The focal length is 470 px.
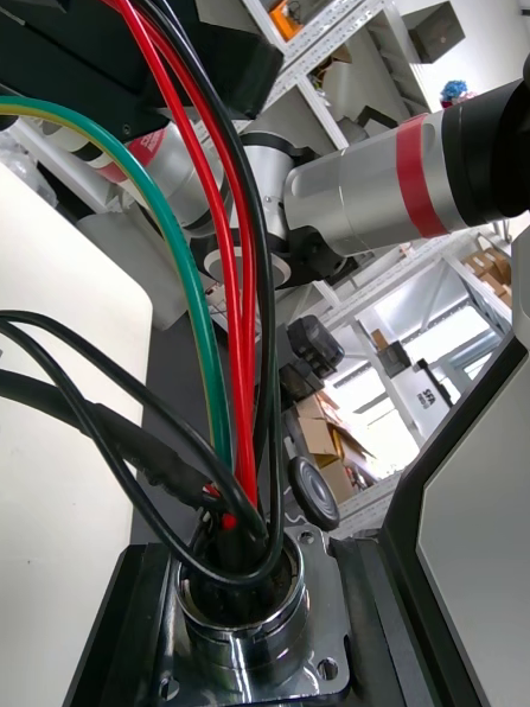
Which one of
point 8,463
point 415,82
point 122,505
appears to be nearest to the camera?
point 8,463

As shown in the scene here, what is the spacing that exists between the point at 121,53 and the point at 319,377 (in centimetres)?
263.0

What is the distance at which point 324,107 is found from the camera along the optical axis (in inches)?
90.50

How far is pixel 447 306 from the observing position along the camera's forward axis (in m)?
3.13

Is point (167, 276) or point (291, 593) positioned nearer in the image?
point (291, 593)

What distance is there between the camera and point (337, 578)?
0.317 feet

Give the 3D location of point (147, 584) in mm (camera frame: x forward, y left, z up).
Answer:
(94, 24, -47)

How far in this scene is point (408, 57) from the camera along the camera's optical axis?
7.437 feet

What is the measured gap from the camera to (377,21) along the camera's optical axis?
225.6 centimetres

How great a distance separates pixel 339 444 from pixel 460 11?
7.700ft

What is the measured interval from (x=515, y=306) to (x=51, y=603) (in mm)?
449

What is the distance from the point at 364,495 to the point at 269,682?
7.638ft

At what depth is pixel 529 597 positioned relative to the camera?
0.15m

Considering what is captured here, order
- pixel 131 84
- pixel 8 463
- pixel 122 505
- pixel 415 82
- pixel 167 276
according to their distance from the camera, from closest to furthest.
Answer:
pixel 131 84 → pixel 8 463 → pixel 122 505 → pixel 167 276 → pixel 415 82

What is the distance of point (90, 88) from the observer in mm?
165

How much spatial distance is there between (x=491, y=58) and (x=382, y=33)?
65.1cm

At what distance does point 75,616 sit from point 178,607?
423 millimetres

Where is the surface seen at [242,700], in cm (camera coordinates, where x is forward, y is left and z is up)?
(8.2, 0.4, -6.1)

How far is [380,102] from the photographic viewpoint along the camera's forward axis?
2653mm

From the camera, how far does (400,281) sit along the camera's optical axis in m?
2.96

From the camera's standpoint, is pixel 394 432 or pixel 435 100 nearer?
pixel 435 100

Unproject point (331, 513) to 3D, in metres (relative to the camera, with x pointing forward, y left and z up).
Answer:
(1.763, -0.250, -0.602)

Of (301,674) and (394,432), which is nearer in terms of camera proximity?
(301,674)
